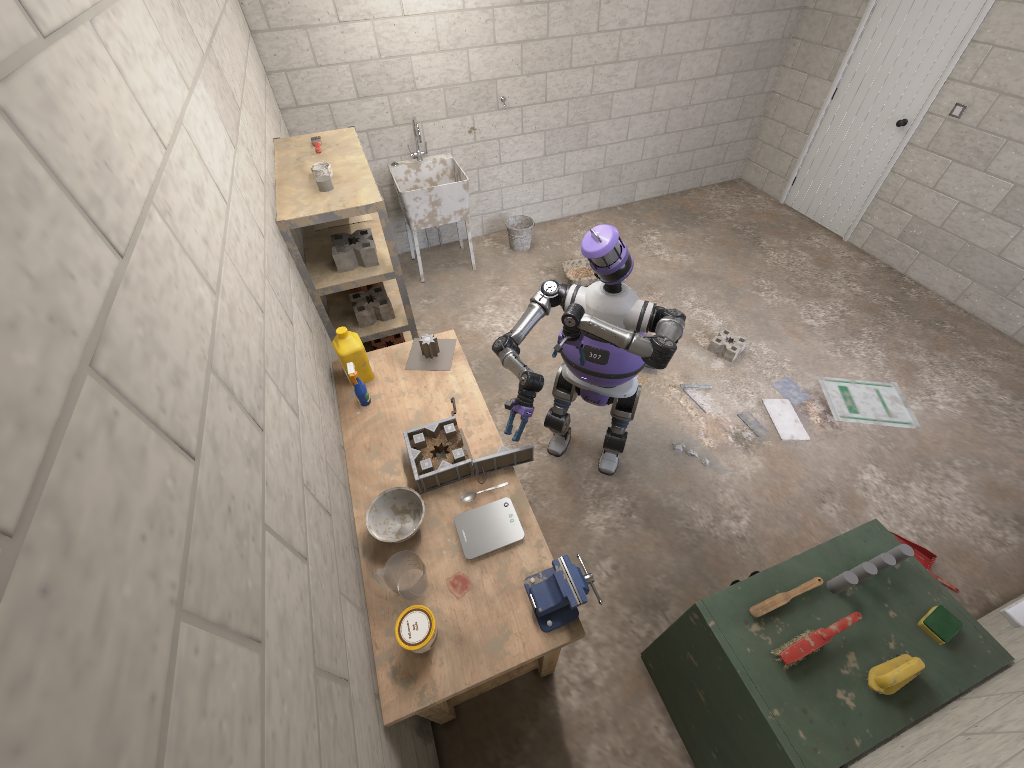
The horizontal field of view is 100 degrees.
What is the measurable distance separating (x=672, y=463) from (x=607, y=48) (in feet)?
11.527

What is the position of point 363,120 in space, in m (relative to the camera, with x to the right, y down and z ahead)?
(-1.179, -2.091, 3.420)

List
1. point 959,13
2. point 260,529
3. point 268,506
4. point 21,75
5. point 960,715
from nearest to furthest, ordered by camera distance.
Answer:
point 21,75 → point 260,529 → point 268,506 → point 960,715 → point 959,13

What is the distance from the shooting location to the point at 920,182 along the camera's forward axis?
11.721 feet

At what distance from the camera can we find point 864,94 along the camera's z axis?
3767 millimetres

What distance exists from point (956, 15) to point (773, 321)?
2.426 meters

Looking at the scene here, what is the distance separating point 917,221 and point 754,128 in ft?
6.515

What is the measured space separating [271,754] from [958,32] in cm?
533.9

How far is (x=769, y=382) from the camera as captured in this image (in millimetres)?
3093

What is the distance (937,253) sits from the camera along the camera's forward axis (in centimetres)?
360.2

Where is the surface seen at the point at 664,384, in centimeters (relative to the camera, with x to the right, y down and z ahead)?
(110.0, 0.4, 310.9)

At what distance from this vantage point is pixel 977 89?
310.7cm

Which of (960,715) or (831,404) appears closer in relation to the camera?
(960,715)

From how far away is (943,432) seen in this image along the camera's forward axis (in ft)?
9.112

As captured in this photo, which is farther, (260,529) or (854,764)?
(854,764)

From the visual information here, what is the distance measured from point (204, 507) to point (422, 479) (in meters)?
0.943

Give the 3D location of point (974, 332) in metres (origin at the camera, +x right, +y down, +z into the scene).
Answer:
(3.616, -0.403, 3.369)

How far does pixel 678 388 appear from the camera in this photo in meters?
3.080

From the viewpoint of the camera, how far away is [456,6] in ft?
10.270

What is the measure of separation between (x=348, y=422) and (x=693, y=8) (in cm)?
447.6

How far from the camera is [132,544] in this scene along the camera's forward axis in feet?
1.607

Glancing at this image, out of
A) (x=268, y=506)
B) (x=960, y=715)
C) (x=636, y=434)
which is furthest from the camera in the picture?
(x=636, y=434)

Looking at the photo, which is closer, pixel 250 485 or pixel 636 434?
pixel 250 485
